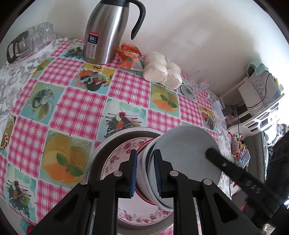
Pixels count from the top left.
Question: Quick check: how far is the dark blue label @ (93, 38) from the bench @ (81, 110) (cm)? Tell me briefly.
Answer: The distance from the dark blue label @ (93, 38) to the bench @ (81, 110) is 21.5 cm.

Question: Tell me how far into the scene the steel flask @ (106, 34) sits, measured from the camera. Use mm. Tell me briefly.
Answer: Looking through the camera, the steel flask @ (106, 34) is about 226 mm away.

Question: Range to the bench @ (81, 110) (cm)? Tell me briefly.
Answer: The range from the camera to the bench @ (81, 110) is 24.1 cm.

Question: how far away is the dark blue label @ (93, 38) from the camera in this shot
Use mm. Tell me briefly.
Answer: The range from the camera to the dark blue label @ (93, 38) is 225 mm.

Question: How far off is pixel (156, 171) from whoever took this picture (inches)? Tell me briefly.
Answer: Pixel (156, 171) sits 3.7 in from the camera.

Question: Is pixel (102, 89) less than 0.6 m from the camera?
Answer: Yep

